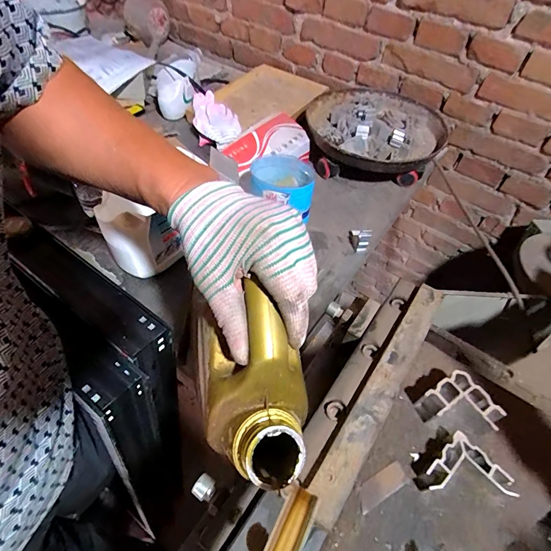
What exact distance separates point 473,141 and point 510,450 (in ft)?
2.641

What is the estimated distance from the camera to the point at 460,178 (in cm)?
95.4

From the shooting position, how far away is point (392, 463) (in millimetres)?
296

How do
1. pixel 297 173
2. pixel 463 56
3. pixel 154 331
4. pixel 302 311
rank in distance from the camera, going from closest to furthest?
pixel 302 311 < pixel 154 331 < pixel 297 173 < pixel 463 56

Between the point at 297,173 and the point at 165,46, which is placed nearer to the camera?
the point at 297,173

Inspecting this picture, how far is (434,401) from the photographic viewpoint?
32.6cm

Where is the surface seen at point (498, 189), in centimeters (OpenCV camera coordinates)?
(60.1, -23.1, 92.2)

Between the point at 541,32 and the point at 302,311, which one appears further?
the point at 541,32

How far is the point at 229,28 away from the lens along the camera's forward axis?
1.062 metres

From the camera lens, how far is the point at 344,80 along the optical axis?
3.110 ft

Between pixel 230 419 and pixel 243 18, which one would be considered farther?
pixel 243 18

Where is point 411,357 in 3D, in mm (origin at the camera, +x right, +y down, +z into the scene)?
(142, 85, 358)

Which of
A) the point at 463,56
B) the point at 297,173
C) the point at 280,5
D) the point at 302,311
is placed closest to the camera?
the point at 302,311

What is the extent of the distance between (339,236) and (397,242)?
566 mm

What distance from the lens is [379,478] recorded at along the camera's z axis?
28.7cm

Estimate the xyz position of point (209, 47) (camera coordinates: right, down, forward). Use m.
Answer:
(-0.220, -0.755, 1.131)

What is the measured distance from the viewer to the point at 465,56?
781mm

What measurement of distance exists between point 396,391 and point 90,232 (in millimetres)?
623

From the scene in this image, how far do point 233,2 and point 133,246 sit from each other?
35.21 inches

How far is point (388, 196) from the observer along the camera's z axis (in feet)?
2.573

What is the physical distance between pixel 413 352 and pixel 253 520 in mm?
220

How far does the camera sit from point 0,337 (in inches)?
10.28

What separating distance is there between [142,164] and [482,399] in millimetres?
373
